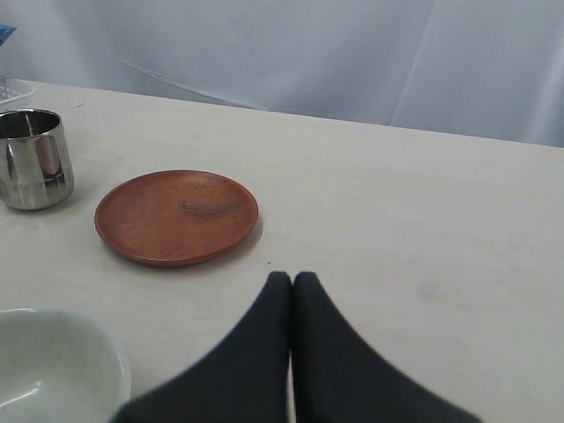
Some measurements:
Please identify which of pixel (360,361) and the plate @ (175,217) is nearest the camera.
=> The closer one is pixel (360,361).
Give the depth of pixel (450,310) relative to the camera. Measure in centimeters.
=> The depth is 36.0 centimeters.
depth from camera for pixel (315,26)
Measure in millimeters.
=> Roughly 669 millimeters from the viewpoint.
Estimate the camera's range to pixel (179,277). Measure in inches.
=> Its depth is about 14.6 inches.
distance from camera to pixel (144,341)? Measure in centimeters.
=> Close to 31.3 centimeters.
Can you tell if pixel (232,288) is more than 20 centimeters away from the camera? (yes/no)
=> Yes.
